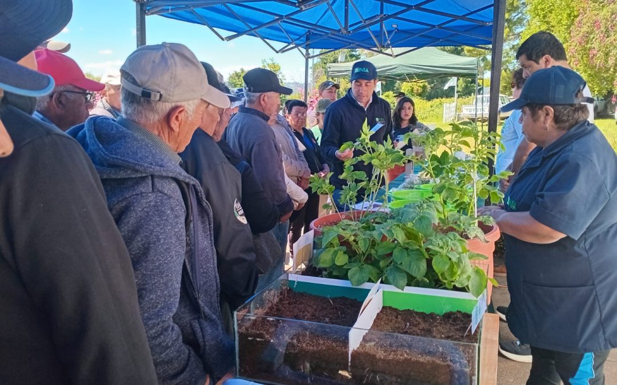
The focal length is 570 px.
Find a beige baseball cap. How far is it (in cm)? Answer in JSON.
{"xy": [169, 76], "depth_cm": 129.8}
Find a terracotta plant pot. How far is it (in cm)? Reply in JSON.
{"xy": [485, 250], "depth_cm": 161.3}
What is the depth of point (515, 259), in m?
1.818
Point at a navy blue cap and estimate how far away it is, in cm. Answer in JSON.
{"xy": [549, 89], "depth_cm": 169.4}
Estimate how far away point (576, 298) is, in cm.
168.1
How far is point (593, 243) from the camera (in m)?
1.663
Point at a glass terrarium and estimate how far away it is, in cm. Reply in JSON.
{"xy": [351, 339], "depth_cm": 116.6}
